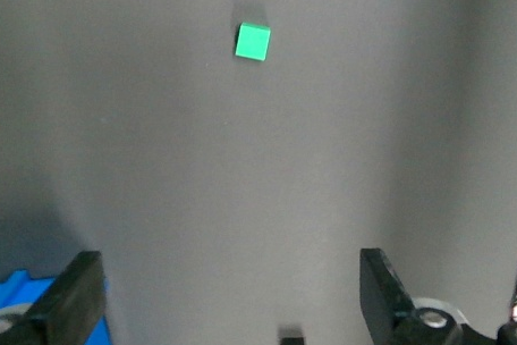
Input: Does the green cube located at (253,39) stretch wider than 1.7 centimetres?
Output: yes
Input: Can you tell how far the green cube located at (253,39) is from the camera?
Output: 51.3 centimetres
